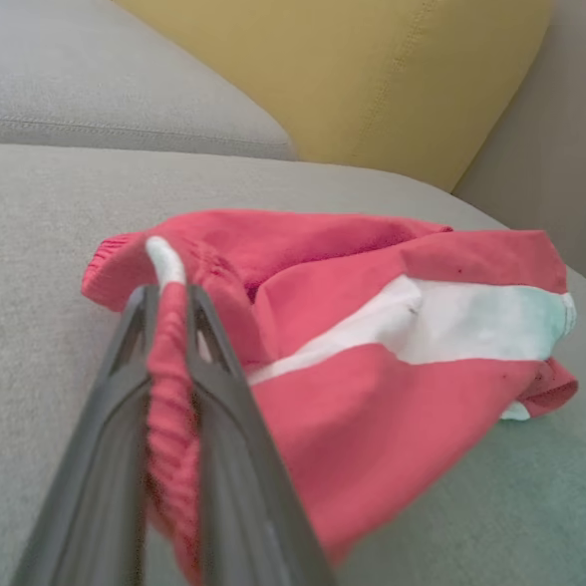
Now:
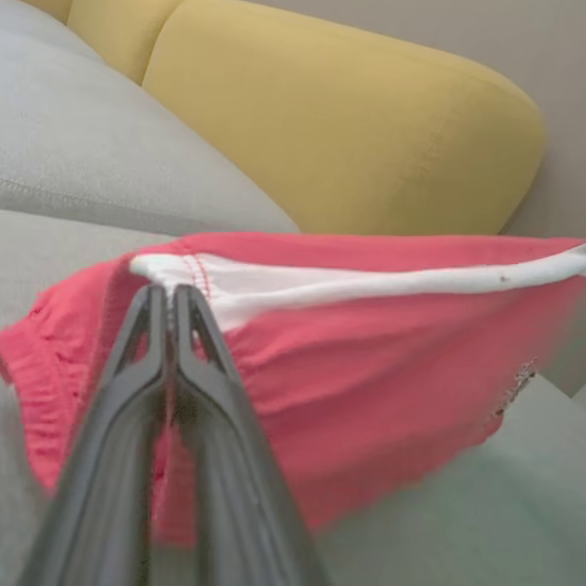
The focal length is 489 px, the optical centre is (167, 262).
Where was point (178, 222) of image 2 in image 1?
[145, 136]
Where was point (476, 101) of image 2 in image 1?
out of view
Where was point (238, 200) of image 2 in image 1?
[213, 105]
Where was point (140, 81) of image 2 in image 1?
out of view
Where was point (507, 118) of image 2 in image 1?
out of view
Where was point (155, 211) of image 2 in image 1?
[118, 127]
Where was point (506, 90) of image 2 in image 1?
out of view
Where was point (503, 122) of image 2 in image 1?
out of view
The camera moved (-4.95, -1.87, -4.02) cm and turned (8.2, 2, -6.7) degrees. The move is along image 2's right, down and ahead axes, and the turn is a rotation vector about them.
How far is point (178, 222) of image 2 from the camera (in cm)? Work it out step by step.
Match in image 1: (145, 136)
Lens distortion: small
Corrected for the turn = (145, 136) rotated by (-8.2, -2, 6.7) degrees = (139, 206)
Disparity in x = 139 - 178 = -39 px
Pixels from centre = 139 - 167 = -28 px
Depth = (focal length * move right - pixels from centre * move ahead) / disparity = (489 * (-4.95) - (-28) * (-4.02)) / (-39) = (-2420.55 - 112.56) / (-39) = -2533.11 / (-39) = 65.0 cm
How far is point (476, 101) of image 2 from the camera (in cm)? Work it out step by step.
Match in image 1: out of view, so can't triangulate
Depth by eye ~ 70.9 cm
